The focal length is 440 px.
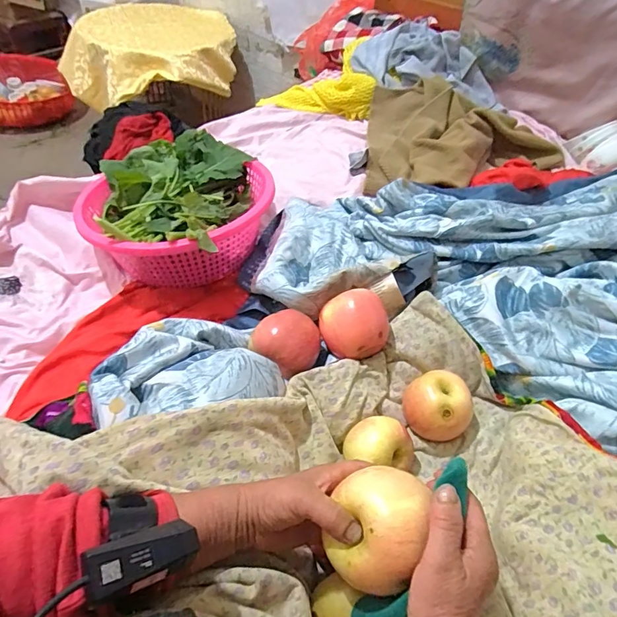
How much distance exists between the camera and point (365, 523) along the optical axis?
13.42 inches

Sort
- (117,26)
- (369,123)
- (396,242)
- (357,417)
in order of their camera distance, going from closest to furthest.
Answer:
1. (357,417)
2. (396,242)
3. (369,123)
4. (117,26)

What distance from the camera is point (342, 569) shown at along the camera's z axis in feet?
1.144

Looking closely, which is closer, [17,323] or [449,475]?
[449,475]

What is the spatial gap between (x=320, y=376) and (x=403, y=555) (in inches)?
10.66

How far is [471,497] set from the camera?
353 millimetres

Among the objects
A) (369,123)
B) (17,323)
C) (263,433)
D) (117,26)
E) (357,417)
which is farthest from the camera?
(117,26)

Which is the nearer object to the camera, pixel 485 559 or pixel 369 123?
pixel 485 559

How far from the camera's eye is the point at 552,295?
0.614 metres

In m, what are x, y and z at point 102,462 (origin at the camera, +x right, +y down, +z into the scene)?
(-0.176, 0.132, 0.381)

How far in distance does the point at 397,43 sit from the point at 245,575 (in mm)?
1270

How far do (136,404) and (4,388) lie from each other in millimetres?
272

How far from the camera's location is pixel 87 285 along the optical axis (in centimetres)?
73.4

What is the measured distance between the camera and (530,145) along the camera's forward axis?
107.5 cm

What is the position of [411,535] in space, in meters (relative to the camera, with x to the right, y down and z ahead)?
(0.076, 0.167, 0.327)

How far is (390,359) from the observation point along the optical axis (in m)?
0.630

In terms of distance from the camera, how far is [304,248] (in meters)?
0.704

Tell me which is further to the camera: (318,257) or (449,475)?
(318,257)

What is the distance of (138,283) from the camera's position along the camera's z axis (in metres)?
0.714

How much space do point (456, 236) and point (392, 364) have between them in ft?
0.860

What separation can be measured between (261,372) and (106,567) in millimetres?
264

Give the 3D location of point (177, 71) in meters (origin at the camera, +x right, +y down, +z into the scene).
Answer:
(-0.483, -0.871, 1.635)

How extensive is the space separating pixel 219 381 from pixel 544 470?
35.8 centimetres
